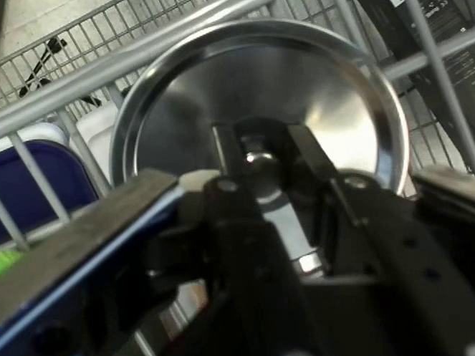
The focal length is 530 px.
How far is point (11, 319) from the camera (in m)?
0.08
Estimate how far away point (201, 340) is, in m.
0.08
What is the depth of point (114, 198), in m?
0.12
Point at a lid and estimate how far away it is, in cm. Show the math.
Position in the image: (259, 79)
Edge pixels: (125, 98), (401, 107)
Size in pixels = √((401 − 125)² + (107 − 98)²) = 276 px
Real size ≈ 8.7 cm
Depth = focal length × real size ÷ size in pixels = 530 × 8.7 ÷ 276 = 16.7 cm
